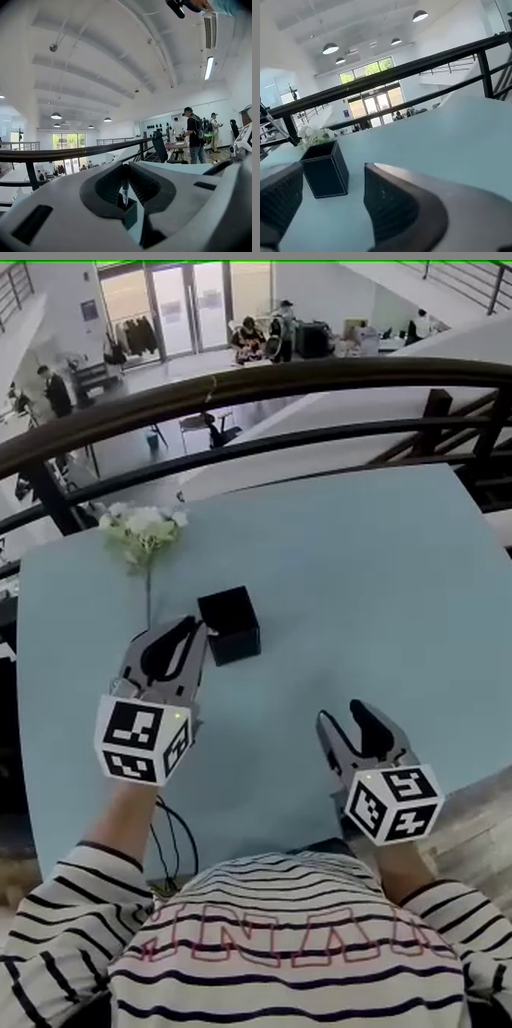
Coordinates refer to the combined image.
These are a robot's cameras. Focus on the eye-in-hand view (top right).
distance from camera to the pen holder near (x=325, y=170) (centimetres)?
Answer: Approximately 31.9 centimetres.
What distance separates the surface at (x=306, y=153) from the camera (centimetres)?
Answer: The surface at (x=306, y=153) sits about 34.5 centimetres away.
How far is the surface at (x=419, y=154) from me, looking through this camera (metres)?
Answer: The camera is 0.484 metres from the surface at (x=419, y=154).
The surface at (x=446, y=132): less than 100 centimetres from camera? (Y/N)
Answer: Y
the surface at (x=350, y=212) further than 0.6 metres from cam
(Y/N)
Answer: N
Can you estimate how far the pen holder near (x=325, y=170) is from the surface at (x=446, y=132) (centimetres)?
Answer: I get 45.1 centimetres.
